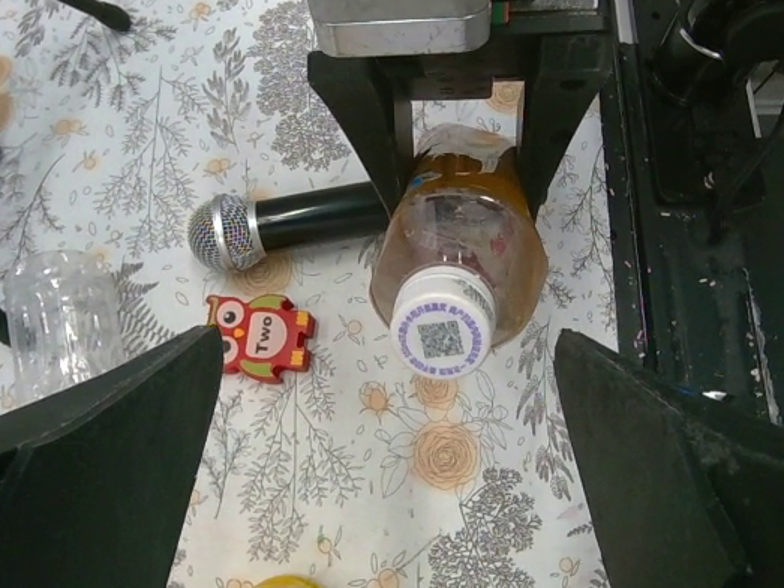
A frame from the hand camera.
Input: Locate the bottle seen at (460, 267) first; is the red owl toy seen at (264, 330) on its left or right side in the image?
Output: left
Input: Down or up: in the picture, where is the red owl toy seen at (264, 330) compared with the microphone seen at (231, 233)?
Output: down
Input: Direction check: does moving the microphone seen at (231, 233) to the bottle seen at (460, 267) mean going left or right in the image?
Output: right
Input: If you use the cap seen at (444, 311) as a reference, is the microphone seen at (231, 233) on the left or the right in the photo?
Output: left
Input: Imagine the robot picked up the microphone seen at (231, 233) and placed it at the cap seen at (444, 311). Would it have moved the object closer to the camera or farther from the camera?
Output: closer
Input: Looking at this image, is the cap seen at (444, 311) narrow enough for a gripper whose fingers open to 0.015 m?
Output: no
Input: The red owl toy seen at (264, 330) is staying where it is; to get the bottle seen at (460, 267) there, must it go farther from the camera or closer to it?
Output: farther
